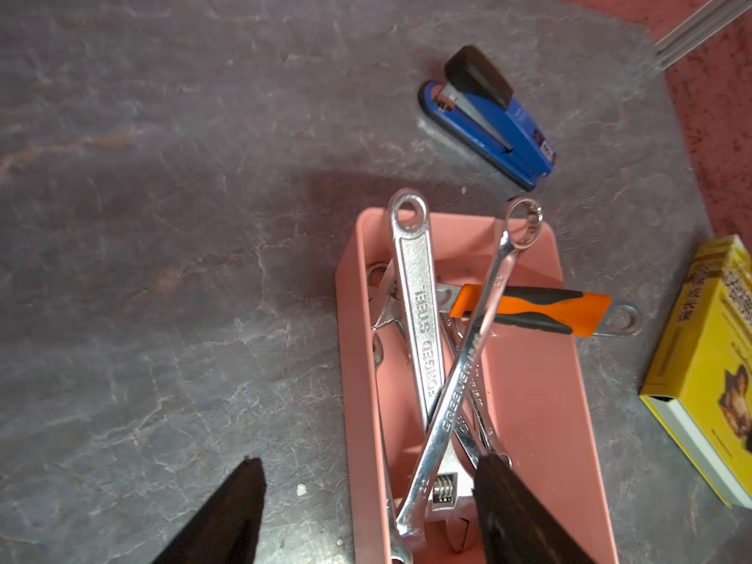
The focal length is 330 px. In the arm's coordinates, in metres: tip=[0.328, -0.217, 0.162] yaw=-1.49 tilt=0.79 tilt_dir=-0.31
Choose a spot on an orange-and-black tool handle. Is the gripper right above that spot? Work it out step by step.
Orange-and-black tool handle: pixel (558, 310)
Spot straight below the gripper: (295, 416)
Gap right in the picture ≈ 0.159 m
Gap up in the picture ≈ 0.064 m
Picture right, in the arm's axes = (cos(yaw), sin(yaw)) = (cos(-1.49), sin(-1.49)) = (0.081, -0.997)
Picture up, in the arm's axes = (-sin(yaw), cos(yaw)) = (0.997, 0.081)
Move = gap right * picture right + gap up * picture up = 0.159 * (0.081, -0.997) + 0.064 * (0.997, 0.081) = (0.077, -0.153) m
New position = tip + move = (0.328, -0.217) + (0.077, -0.153) = (0.405, -0.370) m
Length of the move = sqrt(0.077^2 + (-0.153)^2) = 0.171 m
Lined up (within 0.02 m)? 0.171 >= 0.02, so no
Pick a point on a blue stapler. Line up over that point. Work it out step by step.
Blue stapler: pixel (471, 103)
Spot straight below the gripper: (295, 416)
Gap right in the picture ≈ 0.146 m
Gap up in the picture ≈ 0.260 m
Picture right, in the arm's axes = (cos(yaw), sin(yaw)) = (cos(-1.49), sin(-1.49)) = (0.081, -0.997)
Picture up, in the arm's axes = (-sin(yaw), cos(yaw)) = (0.997, 0.081)
Move = gap right * picture right + gap up * picture up = 0.146 * (0.081, -0.997) + 0.260 * (0.997, 0.081) = (0.271, -0.125) m
New position = tip + move = (0.328, -0.217) + (0.271, -0.125) = (0.599, -0.342) m
Length of the move = sqrt(0.271^2 + (-0.125)^2) = 0.298 m
Lined up before moving (within 0.02 m)? 0.298 >= 0.02, so no
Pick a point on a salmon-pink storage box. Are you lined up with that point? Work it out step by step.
Salmon-pink storage box: pixel (536, 397)
Spot straight below the gripper: (295, 416)
Gap right in the picture ≈ 0.177 m
Gap up in the picture ≈ 0.010 m
Picture right, in the arm's axes = (cos(yaw), sin(yaw)) = (cos(-1.49), sin(-1.49)) = (0.081, -0.997)
Picture up, in the arm's axes = (-sin(yaw), cos(yaw)) = (0.997, 0.081)
Move = gap right * picture right + gap up * picture up = 0.177 * (0.081, -0.997) + 0.010 * (0.997, 0.081) = (0.024, -0.176) m
New position = tip + move = (0.328, -0.217) + (0.024, -0.176) = (0.352, -0.393) m
Length of the move = sqrt(0.024^2 + (-0.176)^2) = 0.178 m
Lined up (within 0.02 m)? 0.178 >= 0.02, so no
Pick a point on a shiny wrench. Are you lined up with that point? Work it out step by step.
Shiny wrench: pixel (410, 520)
Spot straight below the gripper: (295, 416)
Gap right in the picture ≈ 0.073 m
Gap up in the picture ≈ -0.061 m
Picture right, in the arm's axes = (cos(yaw), sin(yaw)) = (cos(-1.49), sin(-1.49)) = (0.081, -0.997)
Picture up, in the arm's axes = (-sin(yaw), cos(yaw)) = (0.997, 0.081)
Move = gap right * picture right + gap up * picture up = 0.073 * (0.081, -0.997) + (-0.061) * (0.997, 0.081) = (-0.055, -0.078) m
New position = tip + move = (0.328, -0.217) + (-0.055, -0.078) = (0.273, -0.295) m
Length of the move = sqrt((-0.055)^2 + (-0.078)^2) = 0.095 m
Lined up (within 0.02 m)? 0.095 >= 0.02, so no
